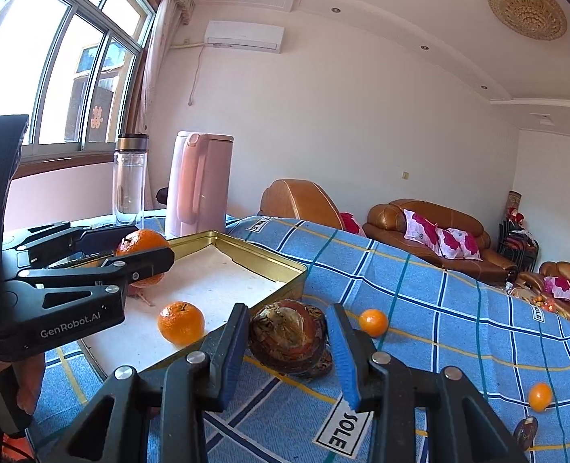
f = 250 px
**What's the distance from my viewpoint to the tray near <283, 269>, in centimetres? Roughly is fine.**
36 cm

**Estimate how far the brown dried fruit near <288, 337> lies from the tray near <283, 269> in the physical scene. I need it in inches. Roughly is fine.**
10 in

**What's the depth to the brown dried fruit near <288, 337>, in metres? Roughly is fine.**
0.11 m

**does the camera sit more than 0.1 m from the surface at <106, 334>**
yep

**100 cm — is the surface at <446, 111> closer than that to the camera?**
nope

